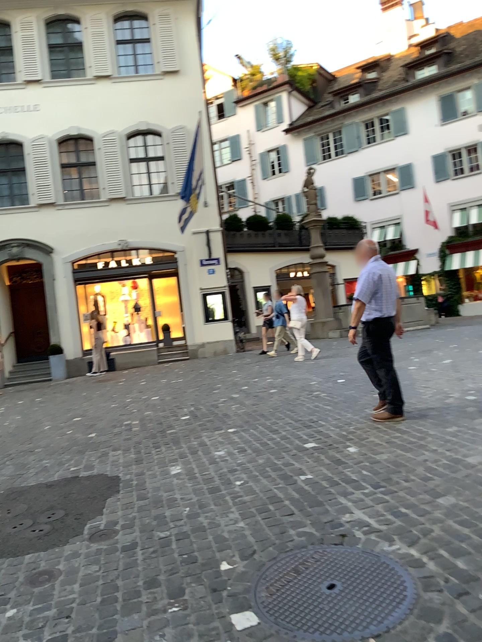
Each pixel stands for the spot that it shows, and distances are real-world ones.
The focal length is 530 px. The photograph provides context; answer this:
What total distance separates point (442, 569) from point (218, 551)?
1076 millimetres

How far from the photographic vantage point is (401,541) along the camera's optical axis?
8.68ft

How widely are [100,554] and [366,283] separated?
3015mm

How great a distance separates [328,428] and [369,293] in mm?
1255

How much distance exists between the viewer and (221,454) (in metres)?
4.40

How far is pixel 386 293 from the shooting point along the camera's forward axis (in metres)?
4.67

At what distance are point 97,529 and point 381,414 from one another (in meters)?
2.64

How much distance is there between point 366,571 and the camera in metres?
2.43

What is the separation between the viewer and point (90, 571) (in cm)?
270

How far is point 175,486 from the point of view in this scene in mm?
3742

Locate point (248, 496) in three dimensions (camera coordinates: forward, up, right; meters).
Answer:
(3.42, -1.17, 0.06)

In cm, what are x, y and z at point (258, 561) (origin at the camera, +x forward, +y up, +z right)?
(260, -121, 9)

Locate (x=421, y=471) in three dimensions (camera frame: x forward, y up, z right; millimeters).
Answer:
(3482, -1031, 1189)

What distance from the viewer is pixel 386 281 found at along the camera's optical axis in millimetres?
4668

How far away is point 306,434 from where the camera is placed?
4695 millimetres

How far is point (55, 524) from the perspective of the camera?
11.0 ft

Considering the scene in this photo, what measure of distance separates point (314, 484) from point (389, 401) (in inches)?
58.6
